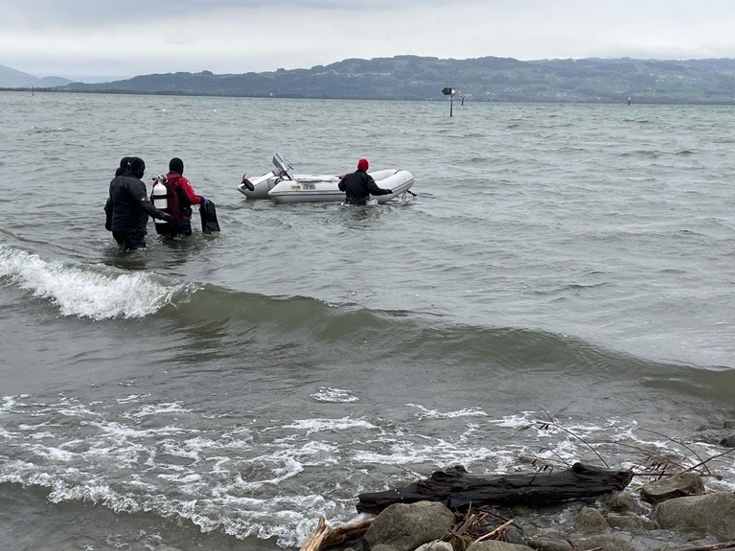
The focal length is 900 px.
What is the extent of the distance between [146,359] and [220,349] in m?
0.70

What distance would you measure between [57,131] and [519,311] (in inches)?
1335

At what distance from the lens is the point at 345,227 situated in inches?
603

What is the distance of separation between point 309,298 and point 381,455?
400cm

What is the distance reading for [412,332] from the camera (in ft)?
27.7

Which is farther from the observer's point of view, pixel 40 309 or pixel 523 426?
pixel 40 309

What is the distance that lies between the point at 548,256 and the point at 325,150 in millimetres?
20609

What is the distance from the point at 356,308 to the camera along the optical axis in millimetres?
9156

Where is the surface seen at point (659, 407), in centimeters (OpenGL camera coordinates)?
(217, -98, -675)

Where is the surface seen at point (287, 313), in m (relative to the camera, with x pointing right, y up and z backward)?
(-0.81, -0.38, -9.11)

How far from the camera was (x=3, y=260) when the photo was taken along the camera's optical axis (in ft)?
37.9

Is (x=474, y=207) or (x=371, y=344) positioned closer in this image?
(x=371, y=344)

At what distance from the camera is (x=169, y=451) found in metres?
5.70

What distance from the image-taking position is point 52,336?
8542 mm

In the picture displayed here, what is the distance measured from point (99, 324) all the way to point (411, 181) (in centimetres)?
1079

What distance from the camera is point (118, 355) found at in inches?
311

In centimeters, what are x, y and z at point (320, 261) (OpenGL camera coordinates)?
(-64, 19, -1221)

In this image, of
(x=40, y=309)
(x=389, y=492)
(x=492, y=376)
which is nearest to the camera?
(x=389, y=492)

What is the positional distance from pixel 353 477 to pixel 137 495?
1237mm

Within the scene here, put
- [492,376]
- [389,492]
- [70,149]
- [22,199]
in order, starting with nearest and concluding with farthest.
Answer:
[389,492], [492,376], [22,199], [70,149]

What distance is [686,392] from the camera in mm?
7074

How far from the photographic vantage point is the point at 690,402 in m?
6.89

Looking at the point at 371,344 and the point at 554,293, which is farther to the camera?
the point at 554,293
